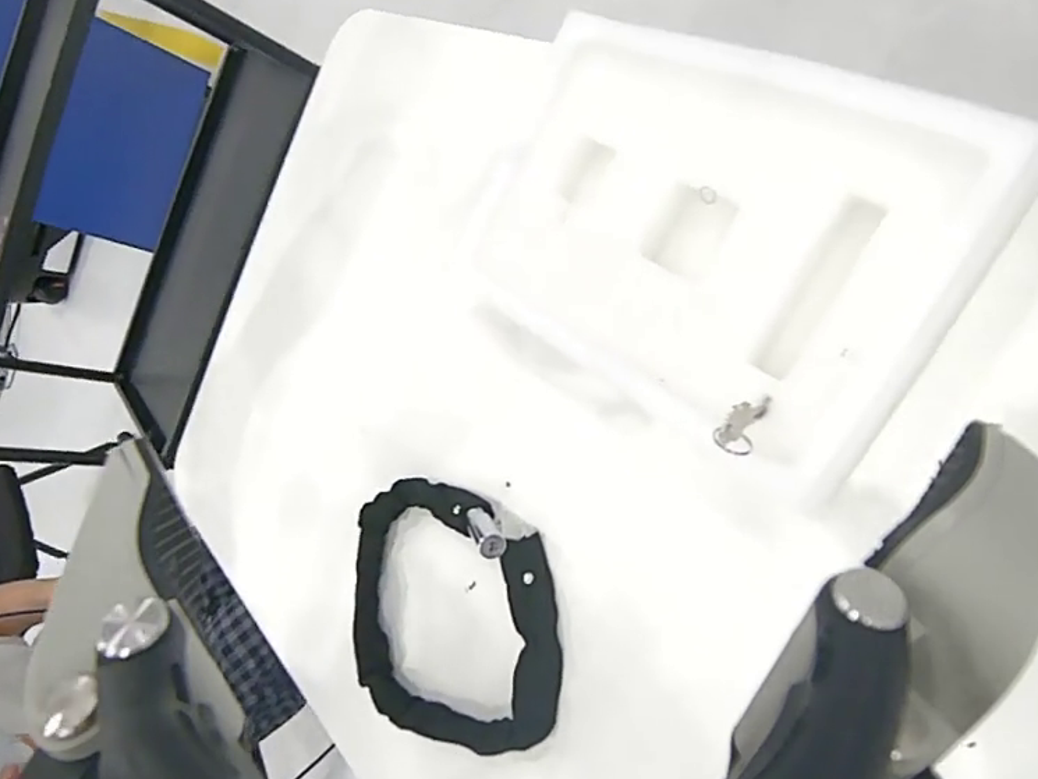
- How wide is the matte white foam tray, so I know how far to open the claw? Report lengths in cm. Just the number.
= 20.7
- Along the viewing direction, how far away is the matte white foam tray? Report lengths in cm. Just the number.
= 38.1
